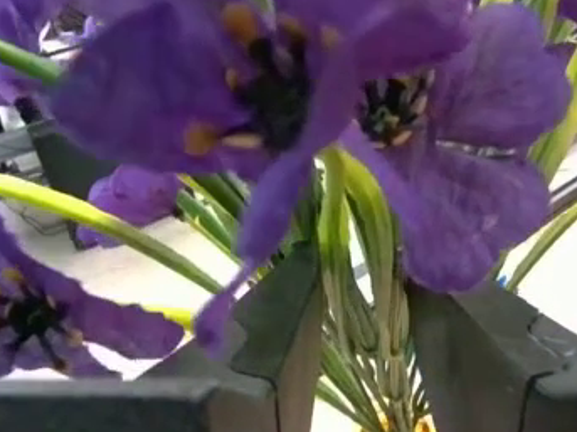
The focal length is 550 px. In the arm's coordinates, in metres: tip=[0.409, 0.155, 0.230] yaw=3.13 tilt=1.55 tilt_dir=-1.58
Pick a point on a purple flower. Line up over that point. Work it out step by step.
Purple flower: at (133, 192)
Where the gripper would land: (366, 266)
Error right in the picture ≈ -0.050 m
Error up in the picture ≈ 0.018 m
Picture right, in the arm's axes = (cos(yaw), sin(yaw)) = (cos(3.13), sin(3.13)) = (-1.000, 0.012)
Picture up, in the arm's axes = (-sin(yaw), cos(yaw)) = (-0.012, -1.000)
Move = error right * picture right + error up * picture up = -0.050 * (-1.000, 0.012) + 0.018 * (-0.012, -1.000) = (0.050, -0.019) m
Goal = tip + move = (0.409, 0.155) + (0.050, -0.019) = (0.459, 0.136) m
Distance to move = sqrt(0.050^2 + (-0.019)^2) = 0.053 m
Lined up already (within 0.02 m)? 0.053 >= 0.02, so no
